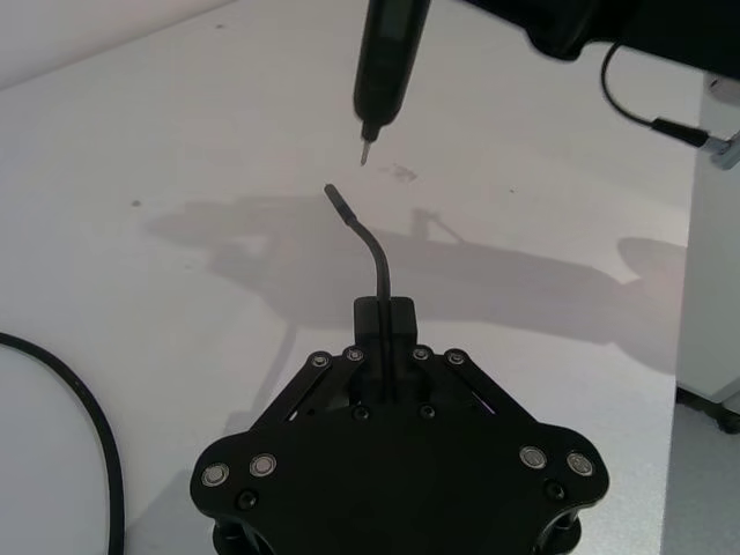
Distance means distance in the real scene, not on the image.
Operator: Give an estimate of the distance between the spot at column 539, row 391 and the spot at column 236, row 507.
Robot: Taking depth into account, the spot at column 539, row 391 and the spot at column 236, row 507 are 201 mm apart.
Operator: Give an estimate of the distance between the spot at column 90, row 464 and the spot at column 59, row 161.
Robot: Taking depth into account, the spot at column 90, row 464 and the spot at column 59, row 161 are 212 mm apart.
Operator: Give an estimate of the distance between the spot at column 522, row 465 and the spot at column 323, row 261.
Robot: Taking depth into account, the spot at column 522, row 465 and the spot at column 323, row 261 are 207 mm apart.
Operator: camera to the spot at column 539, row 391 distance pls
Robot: From the look of it, the spot at column 539, row 391 is 254 mm from the camera.
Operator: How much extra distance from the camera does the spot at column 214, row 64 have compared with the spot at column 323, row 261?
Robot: Along the depth axis, the spot at column 214, row 64 lies beyond the spot at column 323, row 261 by 131 mm.
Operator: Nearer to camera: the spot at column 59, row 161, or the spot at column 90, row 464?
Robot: Depth-wise, of the spot at column 59, row 161 and the spot at column 90, row 464, the nearer is the spot at column 90, row 464.
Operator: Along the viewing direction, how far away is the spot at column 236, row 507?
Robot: Along the camera's viewing axis, the spot at column 236, row 507 is 96 mm out.
